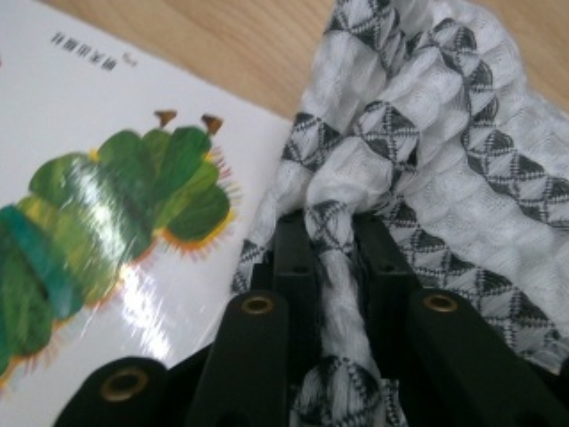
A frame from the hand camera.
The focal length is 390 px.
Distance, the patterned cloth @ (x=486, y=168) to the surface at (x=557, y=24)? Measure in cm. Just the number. 8.3
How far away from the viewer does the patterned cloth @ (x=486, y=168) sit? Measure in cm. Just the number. 10.0
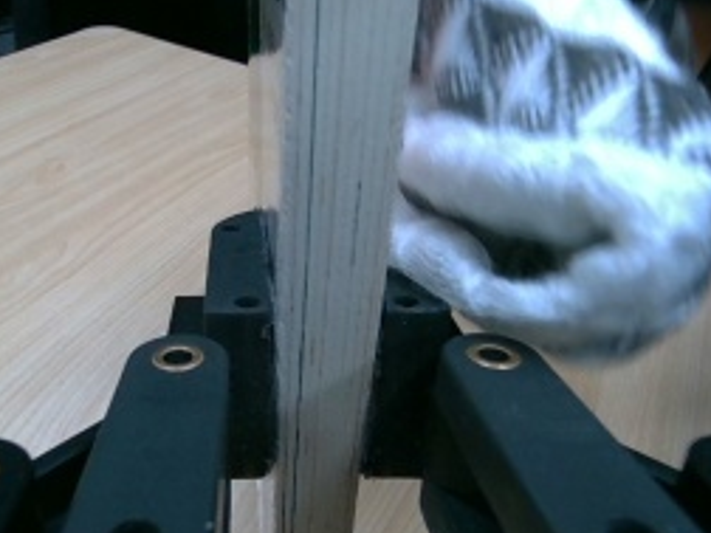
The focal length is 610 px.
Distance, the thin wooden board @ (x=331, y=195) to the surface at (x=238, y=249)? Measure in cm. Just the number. 3.9
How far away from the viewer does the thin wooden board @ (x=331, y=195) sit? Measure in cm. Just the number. 6.4
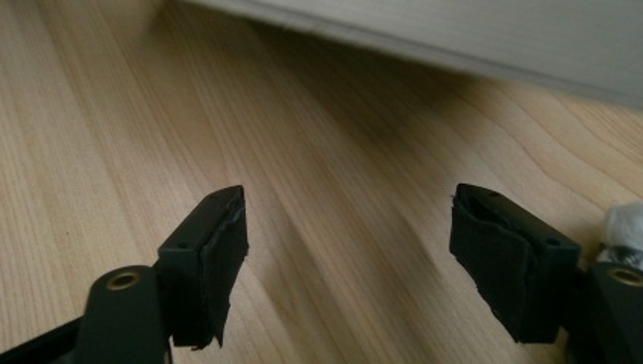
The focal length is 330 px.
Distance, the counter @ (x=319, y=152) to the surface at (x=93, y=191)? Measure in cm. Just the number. 9.3
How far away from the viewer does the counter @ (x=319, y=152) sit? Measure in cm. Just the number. 13.3
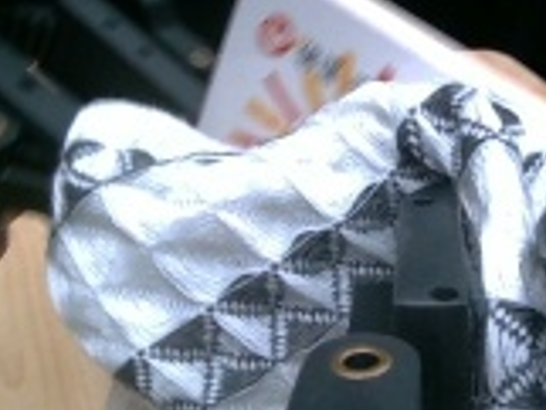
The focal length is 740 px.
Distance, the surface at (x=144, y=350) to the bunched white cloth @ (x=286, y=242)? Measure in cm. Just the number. 2.3
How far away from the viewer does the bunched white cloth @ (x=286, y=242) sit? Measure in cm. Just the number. 10.0
